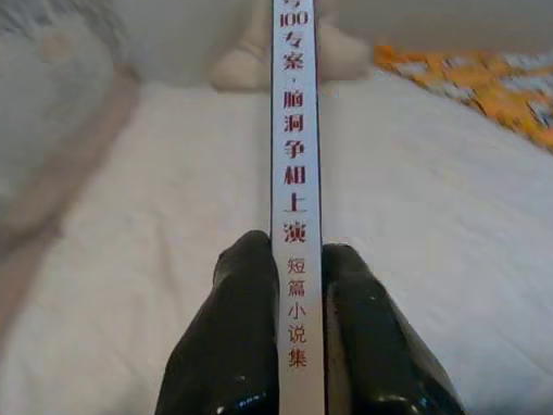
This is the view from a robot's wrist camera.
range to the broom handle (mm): no broom handle visible
more remote of the surface at x=540, y=302 and the thin book: surface at x=540, y=302
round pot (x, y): not in this picture
far object the surface at x=542, y=248 vs the surface at x=166, y=394: surface at x=542, y=248
